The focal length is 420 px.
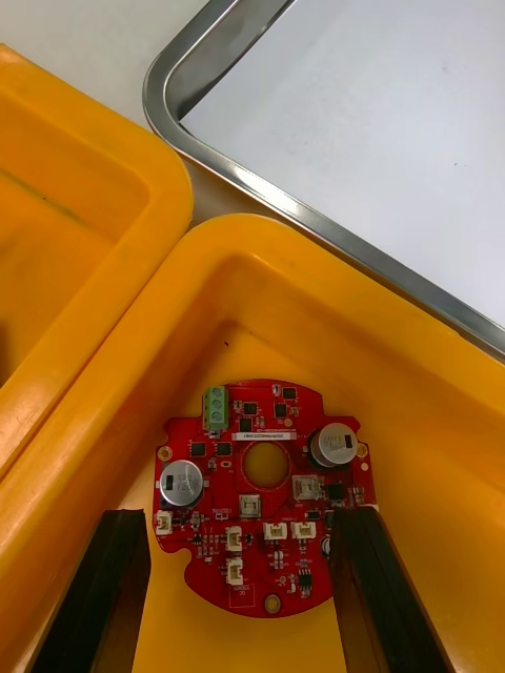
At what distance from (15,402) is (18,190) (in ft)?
0.428

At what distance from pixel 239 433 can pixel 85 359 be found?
8.0 cm

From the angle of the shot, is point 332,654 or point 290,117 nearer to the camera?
point 332,654

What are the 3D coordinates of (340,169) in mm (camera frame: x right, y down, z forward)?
(53, -84, 221)

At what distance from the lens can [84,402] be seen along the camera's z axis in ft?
0.387

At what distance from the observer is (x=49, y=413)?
0.383 feet

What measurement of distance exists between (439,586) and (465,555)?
0.018 meters

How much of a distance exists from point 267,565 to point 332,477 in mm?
43

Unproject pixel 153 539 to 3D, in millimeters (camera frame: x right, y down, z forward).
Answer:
(-37, 87, 168)

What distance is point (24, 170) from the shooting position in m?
0.189

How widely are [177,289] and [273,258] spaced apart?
0.107ft

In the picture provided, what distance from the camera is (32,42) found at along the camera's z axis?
8.86 inches

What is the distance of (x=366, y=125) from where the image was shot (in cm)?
23.1

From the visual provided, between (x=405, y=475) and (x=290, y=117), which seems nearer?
(x=405, y=475)

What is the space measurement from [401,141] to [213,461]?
0.650ft

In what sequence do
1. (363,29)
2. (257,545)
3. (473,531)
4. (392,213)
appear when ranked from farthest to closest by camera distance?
1. (363,29)
2. (392,213)
3. (473,531)
4. (257,545)

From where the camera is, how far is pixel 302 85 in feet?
0.765

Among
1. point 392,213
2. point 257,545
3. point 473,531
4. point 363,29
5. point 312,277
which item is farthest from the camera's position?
point 363,29

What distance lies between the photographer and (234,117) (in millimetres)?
221

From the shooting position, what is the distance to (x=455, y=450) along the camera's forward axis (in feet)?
0.582

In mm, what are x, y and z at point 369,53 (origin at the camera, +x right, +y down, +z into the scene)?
(76, -164, 245)

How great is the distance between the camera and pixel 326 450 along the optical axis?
0.162 meters

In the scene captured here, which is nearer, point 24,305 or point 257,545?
point 257,545
